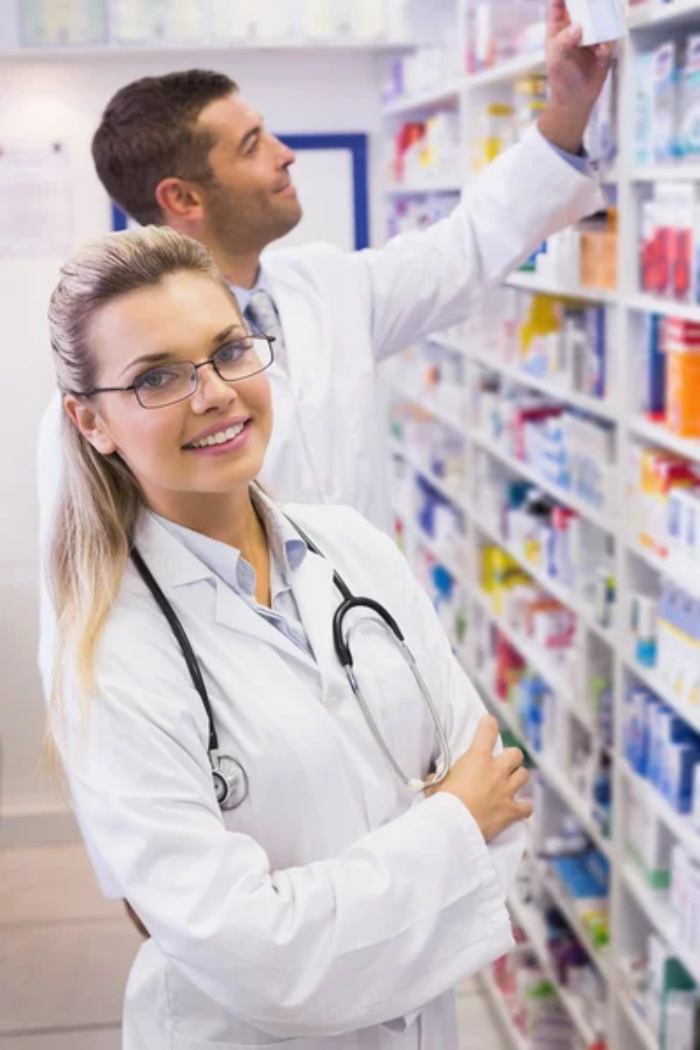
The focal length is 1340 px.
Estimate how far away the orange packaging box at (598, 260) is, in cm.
283.6
